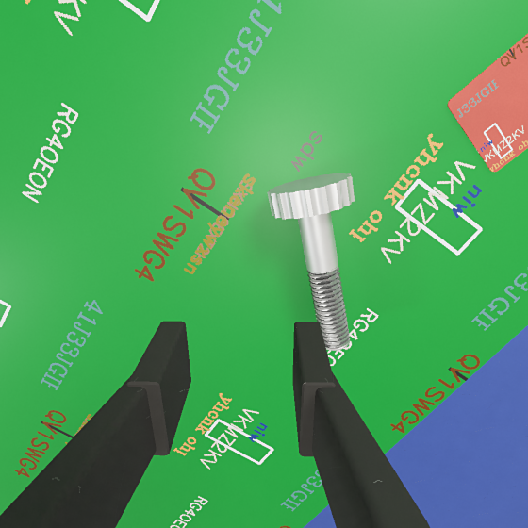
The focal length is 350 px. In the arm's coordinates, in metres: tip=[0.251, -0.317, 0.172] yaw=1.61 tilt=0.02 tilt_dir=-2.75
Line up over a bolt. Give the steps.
Bolt: at (319, 244)
Going straight down, the gripper lands at: (256, 247)
Gap right in the picture ≈ 0.038 m
Gap up in the picture ≈ 0.013 m
Picture right, in the arm's axes = (cos(yaw), sin(yaw)) = (cos(1.61), sin(1.61)) = (-0.039, 0.999)
Picture up, in the arm's axes = (-sin(yaw), cos(yaw)) = (-0.999, -0.039)
Move = gap right * picture right + gap up * picture up = 0.038 * (-0.039, 0.999) + 0.013 * (-0.999, -0.039) = (-0.014, 0.037) m
Target = tip + move = (0.251, -0.317) + (-0.014, 0.037) = (0.237, -0.280) m
Distance to move = sqrt((-0.014)^2 + 0.037^2) = 0.040 m
Lined up already (within 0.02 m)? 0.040 >= 0.02, so no
